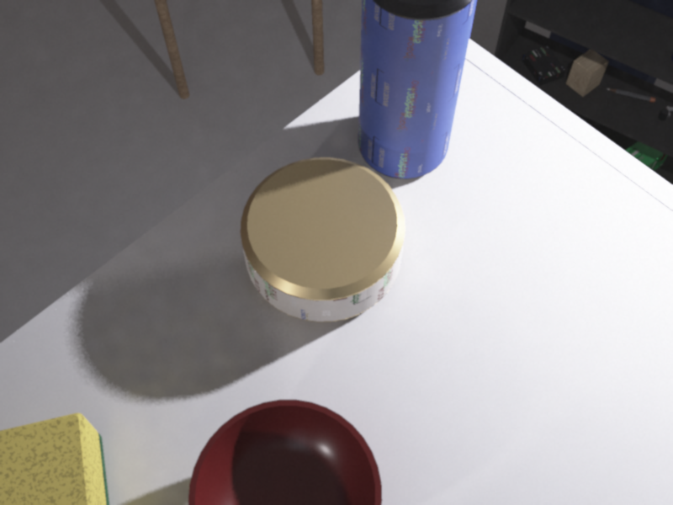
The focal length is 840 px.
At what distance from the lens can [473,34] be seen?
2.405 meters

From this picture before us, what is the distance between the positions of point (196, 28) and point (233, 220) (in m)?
2.084

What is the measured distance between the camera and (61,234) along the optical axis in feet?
6.873

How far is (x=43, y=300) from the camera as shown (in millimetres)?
2007

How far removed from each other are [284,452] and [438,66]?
0.198 meters

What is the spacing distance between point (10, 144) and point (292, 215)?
2.007 metres

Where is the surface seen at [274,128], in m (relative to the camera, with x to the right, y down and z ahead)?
(-0.166, -0.334, 2.249)

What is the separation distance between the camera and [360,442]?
0.382 m

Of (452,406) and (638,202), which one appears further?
(638,202)

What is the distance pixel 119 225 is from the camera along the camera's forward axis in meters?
2.106

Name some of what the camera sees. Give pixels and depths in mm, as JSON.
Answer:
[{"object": "can", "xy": [323, 239], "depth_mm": 422}]

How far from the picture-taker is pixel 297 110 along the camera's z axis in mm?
2277

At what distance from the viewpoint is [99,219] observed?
2116 mm

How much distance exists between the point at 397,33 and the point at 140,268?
18.9cm

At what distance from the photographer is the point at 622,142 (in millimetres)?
2210

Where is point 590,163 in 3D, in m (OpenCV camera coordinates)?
(0.148, -0.052, 0.486)

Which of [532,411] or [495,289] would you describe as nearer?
[532,411]

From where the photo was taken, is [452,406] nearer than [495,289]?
Yes
